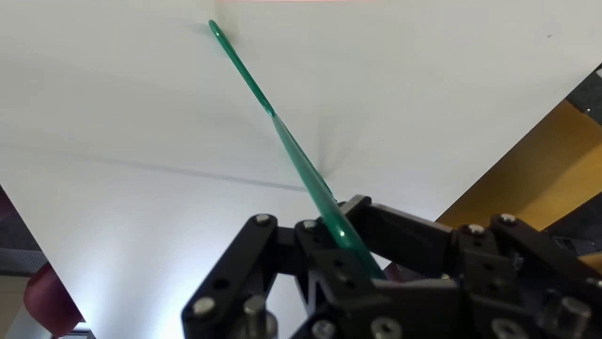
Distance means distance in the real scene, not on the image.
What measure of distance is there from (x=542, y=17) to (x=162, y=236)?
0.670m

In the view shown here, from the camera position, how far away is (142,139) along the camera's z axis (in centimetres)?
44.4

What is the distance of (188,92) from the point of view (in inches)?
15.46

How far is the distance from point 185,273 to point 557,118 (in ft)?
2.731

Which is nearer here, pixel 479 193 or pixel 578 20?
pixel 578 20

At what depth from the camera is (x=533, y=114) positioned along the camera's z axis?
0.443 meters

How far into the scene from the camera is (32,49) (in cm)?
34.4

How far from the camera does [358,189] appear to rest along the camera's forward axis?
0.551 m

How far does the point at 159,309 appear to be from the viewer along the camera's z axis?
930 millimetres

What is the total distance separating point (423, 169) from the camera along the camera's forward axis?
0.521m

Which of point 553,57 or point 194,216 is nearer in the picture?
point 553,57

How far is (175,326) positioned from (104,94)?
89.5cm

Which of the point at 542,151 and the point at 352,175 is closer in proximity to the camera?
the point at 352,175

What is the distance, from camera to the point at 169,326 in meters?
1.047

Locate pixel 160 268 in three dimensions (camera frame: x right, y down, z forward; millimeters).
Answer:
(-311, 226, 736)

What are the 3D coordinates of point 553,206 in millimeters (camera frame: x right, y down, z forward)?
(505, 73, 633)

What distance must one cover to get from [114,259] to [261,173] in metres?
0.432
